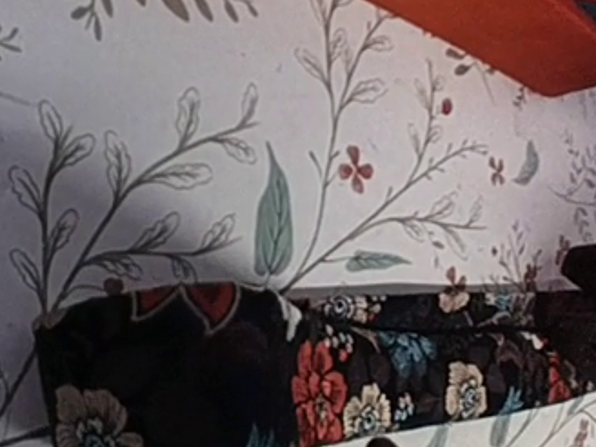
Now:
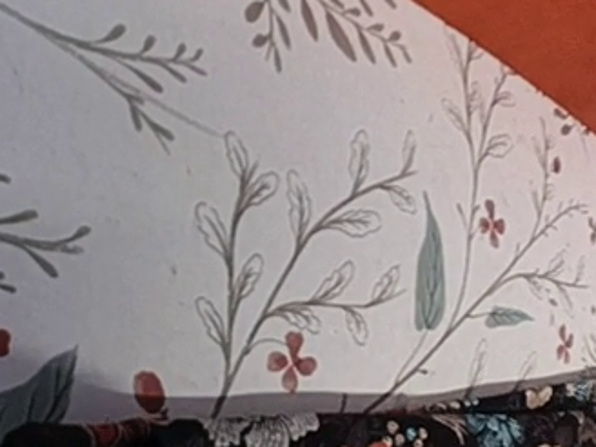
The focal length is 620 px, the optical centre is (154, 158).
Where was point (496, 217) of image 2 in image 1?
[362, 162]
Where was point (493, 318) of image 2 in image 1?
[356, 262]
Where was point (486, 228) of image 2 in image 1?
[347, 173]
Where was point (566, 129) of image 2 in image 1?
[461, 69]
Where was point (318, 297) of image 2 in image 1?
[139, 246]
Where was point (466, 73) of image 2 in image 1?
[328, 21]
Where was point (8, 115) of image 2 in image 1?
out of view
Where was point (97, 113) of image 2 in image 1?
out of view
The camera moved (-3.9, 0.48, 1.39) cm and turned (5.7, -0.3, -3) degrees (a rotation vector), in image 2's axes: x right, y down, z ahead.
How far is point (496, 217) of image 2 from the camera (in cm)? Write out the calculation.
Match in image 1: (362, 162)
Lens distortion: too large to triangulate
Depth ≈ 16.6 cm
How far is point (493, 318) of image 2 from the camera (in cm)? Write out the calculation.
Match in image 1: (356, 262)
Lens distortion: too large to triangulate
Depth ≈ 15.6 cm
